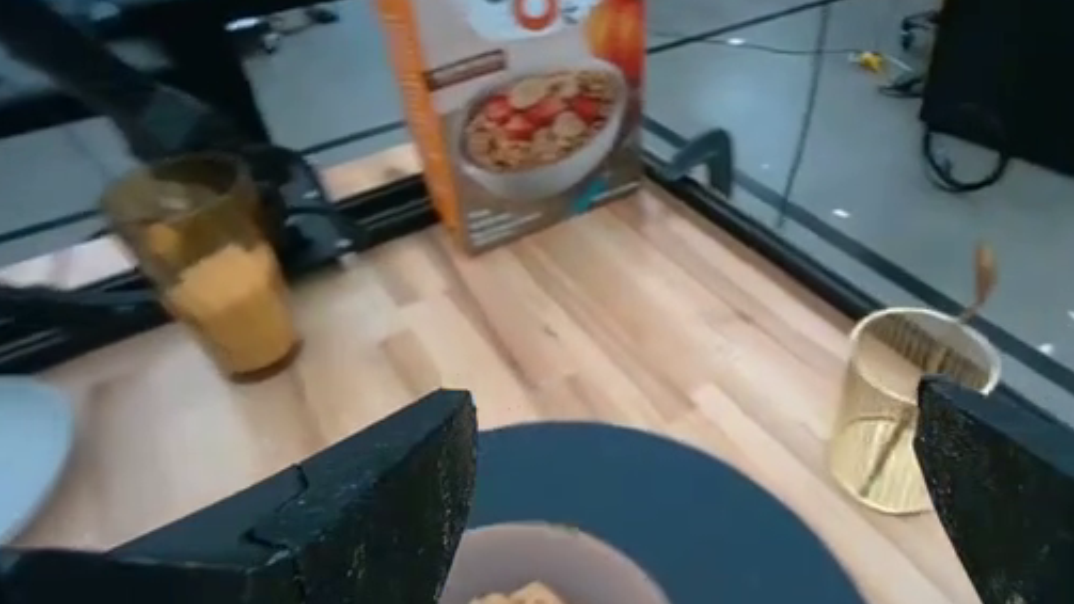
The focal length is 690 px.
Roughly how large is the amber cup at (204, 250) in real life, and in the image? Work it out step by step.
Real span ≈ 16.9 cm
Endpoints: (161, 163), (267, 375)
Apparent span = √((267 − 161)² + (375 − 163)²) = 237 px
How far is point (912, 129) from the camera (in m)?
2.565
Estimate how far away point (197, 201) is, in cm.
48.6
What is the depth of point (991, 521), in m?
0.089
